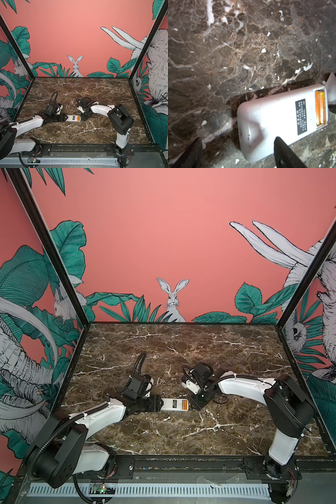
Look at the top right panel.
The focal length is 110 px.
1. Tell me the along-axis distance from the gripper's tips to the white battery cover at <334, 88>. (in mm) A rough figure will do. Just the number.
86
2. I'm trying to aim at the white battery cover at <334, 88> — tell me the sideways and up/down shift. (in mm) A rough figure will do.
157 right, 1 up
